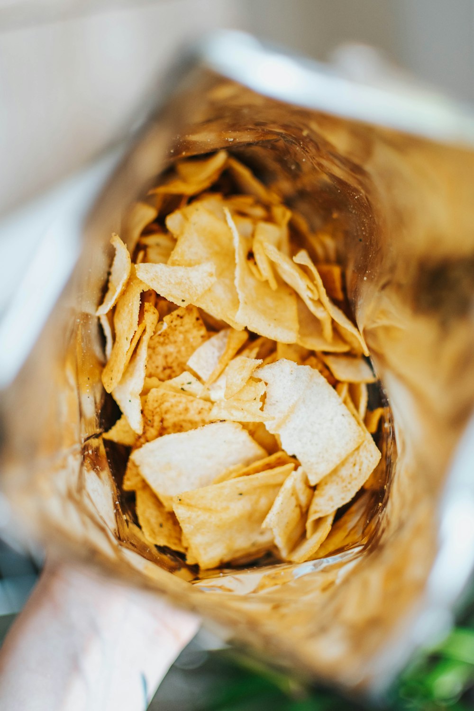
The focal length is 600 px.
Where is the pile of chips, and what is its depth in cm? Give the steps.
Position in the image: (234, 369)
Opposite edges: (200, 159), (262, 551)
Size in the image = sqrt((262 - 200)**2 + (551 - 159)**2) = 397 px
Real size ~ 14.9 cm
Distance = focal length * real size / size in the image = 600 * 14.9 / 397 = 22.5 cm
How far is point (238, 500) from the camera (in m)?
0.228
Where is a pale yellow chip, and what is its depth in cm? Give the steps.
Position in the image: (195, 458)
Opposite edges: (141, 473), (256, 442)
Size in the image = sqrt((256 - 141)**2 + (473 - 442)**2) = 119 px
Real size ~ 4.5 cm
Distance = focal length * real size / size in the image = 600 * 4.5 / 119 = 22.7 cm
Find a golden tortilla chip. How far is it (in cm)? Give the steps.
Position in the image: (263, 298)
Opposite edges: (226, 213), (287, 342)
Size in the image = sqrt((287 - 226)**2 + (342 - 213)**2) = 143 px
Real size ~ 5.3 cm
Distance = focal length * real size / size in the image = 600 * 5.3 / 143 = 22.2 cm
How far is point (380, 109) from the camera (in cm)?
14.9
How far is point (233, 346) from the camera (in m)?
0.224
